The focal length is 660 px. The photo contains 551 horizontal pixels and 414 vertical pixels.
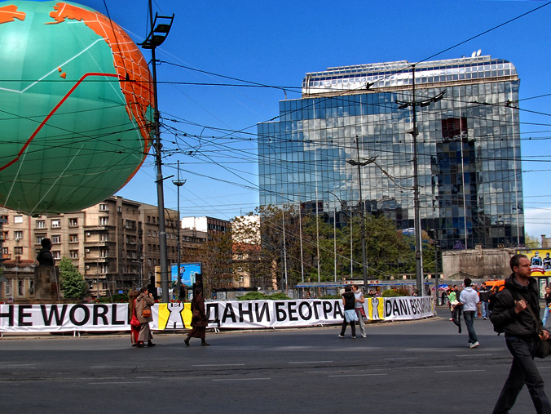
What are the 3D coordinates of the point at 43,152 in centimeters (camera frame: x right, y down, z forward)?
(-696, -164, 1959)

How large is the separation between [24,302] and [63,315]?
92.9 inches

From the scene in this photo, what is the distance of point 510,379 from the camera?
6.73 metres

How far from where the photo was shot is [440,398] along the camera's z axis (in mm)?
8600

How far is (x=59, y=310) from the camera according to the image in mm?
23785

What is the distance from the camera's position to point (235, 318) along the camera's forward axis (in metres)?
25.7

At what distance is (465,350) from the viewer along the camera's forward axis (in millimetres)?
15903

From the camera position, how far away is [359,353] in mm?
15796

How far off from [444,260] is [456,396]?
237 feet

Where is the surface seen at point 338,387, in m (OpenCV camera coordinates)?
(0.94, 2.68, 9.79)

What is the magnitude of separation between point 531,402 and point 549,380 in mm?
2621

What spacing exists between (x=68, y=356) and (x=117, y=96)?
28.5 ft

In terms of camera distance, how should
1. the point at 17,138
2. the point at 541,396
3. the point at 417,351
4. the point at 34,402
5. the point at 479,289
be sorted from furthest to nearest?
1. the point at 479,289
2. the point at 17,138
3. the point at 417,351
4. the point at 34,402
5. the point at 541,396

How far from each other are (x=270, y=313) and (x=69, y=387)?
17.1m

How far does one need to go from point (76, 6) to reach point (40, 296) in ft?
34.8

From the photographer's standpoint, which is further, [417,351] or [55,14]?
[55,14]

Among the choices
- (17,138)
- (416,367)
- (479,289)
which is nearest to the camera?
(416,367)

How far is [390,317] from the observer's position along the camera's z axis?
31562mm

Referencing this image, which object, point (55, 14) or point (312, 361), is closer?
point (312, 361)

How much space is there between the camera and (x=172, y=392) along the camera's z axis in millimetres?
9358

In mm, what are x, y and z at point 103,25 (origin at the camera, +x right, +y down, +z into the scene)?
(-5409, -5702, 20691)

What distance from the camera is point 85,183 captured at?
21337mm

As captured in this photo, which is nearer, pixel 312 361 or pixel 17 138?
pixel 312 361
